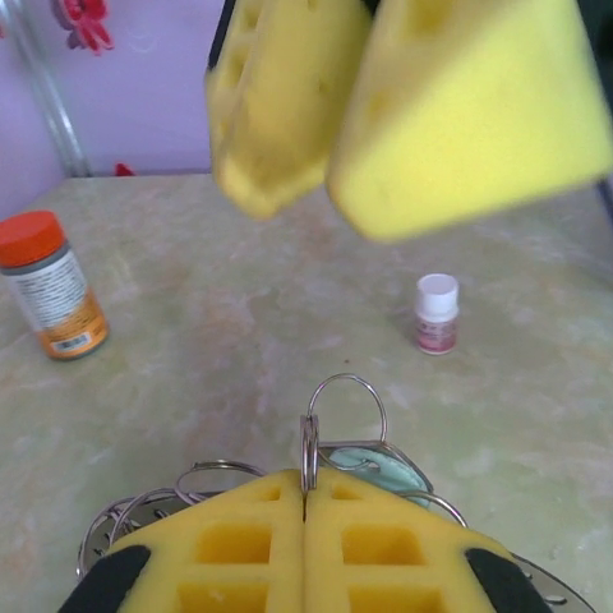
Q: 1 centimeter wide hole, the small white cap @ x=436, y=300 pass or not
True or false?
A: False
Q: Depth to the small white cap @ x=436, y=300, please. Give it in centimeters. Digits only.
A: 32.2
